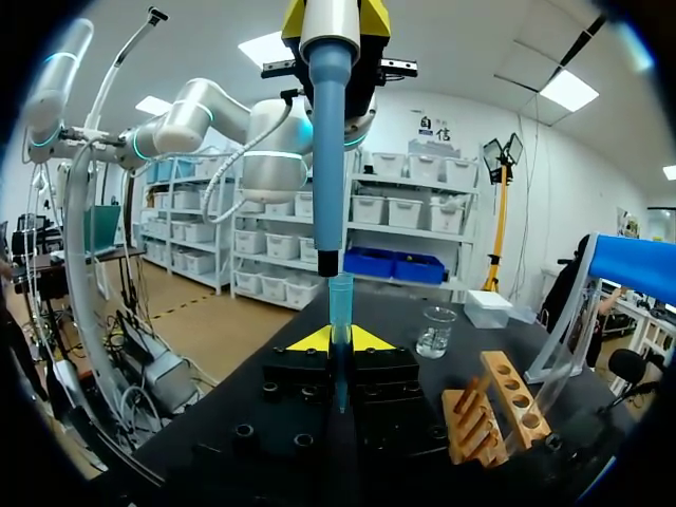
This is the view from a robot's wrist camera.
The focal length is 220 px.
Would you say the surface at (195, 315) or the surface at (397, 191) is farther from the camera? surface at (397, 191)
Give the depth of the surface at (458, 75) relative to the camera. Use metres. 1.54
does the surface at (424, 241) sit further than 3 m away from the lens No
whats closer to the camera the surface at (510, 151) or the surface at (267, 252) surface at (510, 151)
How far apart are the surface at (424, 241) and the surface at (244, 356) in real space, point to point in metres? 2.00
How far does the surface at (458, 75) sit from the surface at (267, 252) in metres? 2.72
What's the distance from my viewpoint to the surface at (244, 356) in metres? 1.32
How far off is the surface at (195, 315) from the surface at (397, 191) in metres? 2.33
